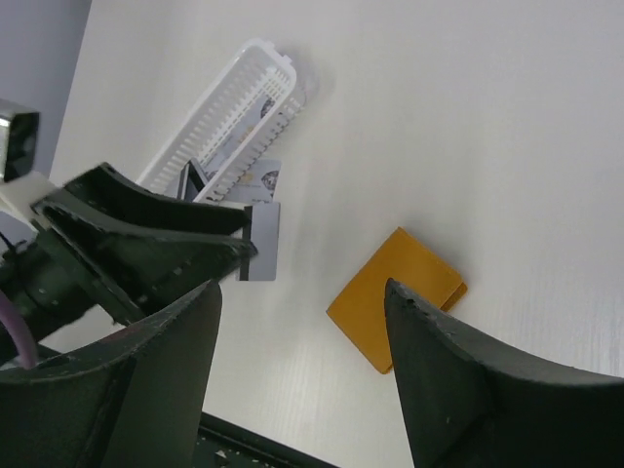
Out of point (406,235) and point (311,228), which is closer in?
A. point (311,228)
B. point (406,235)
B.
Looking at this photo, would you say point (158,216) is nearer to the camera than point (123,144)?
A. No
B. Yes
B.
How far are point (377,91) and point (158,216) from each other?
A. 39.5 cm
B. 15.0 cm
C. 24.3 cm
C.
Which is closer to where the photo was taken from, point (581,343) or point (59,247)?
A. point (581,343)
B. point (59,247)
B.
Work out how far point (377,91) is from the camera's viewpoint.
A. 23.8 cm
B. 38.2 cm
B.
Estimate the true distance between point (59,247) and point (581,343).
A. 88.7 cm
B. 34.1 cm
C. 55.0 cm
B.
